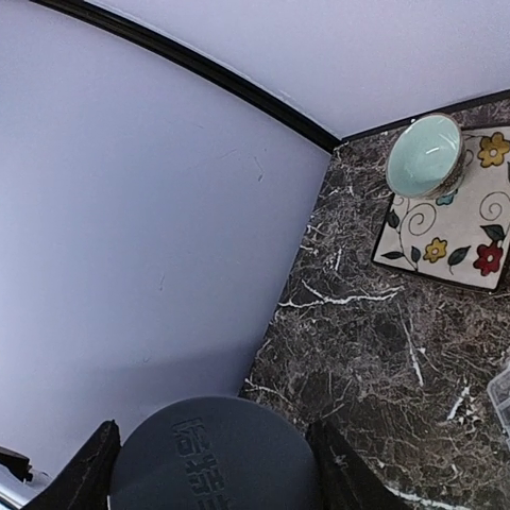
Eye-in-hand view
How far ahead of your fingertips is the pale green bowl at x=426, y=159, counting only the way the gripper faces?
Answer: Around 35.4 cm to go.
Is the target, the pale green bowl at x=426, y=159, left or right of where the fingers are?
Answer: Should be right.
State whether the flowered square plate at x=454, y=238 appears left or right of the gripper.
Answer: Right, as far as I can tell.
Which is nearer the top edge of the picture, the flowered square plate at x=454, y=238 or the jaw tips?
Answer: The flowered square plate at x=454, y=238 is nearer the top of the picture than the jaw tips.
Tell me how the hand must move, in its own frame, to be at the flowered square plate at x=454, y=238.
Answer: Move the gripper 28.2 cm to the right, 5.2 cm down and 27.8 cm forward.
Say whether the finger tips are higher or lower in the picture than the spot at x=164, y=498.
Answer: The finger tips are higher in the picture.
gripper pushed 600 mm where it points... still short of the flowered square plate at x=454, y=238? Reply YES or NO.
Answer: NO.
